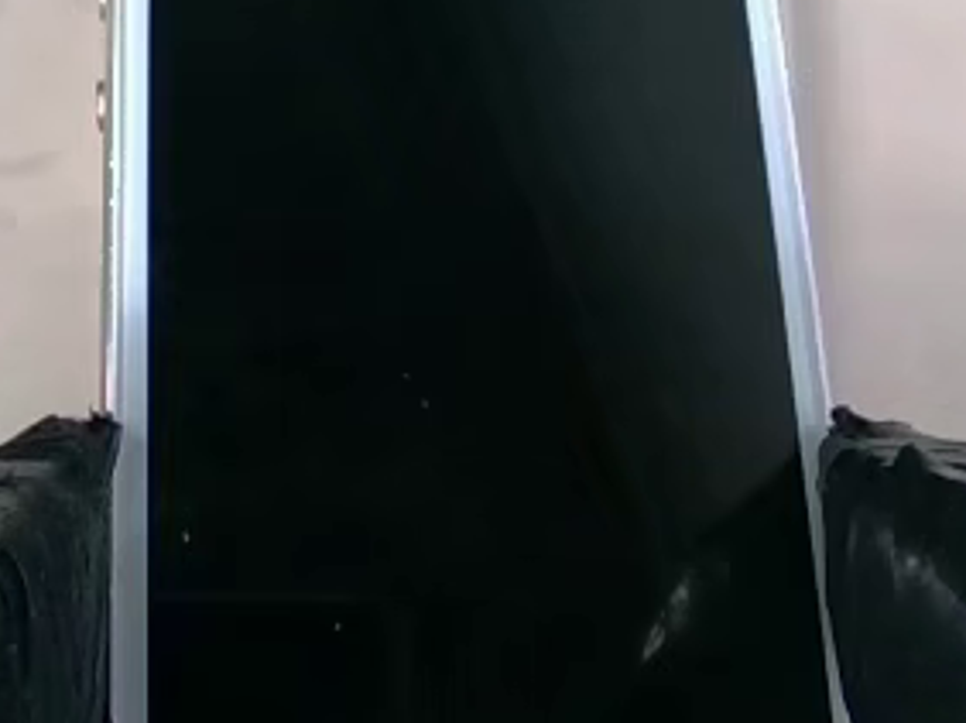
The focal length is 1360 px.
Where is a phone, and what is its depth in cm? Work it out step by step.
Pixel: (453, 409)
Opposite edges: (124, 435), (826, 428)
Size in the image = √((826 - 124)² + (435 - 428)²) = 702 px
True size ≈ 5.4 cm
Distance = focal length × true size / size in the image = 1360 × 5.4 / 702 = 10.5 cm
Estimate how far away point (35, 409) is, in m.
0.111
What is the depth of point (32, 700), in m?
0.074
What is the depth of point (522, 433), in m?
0.102
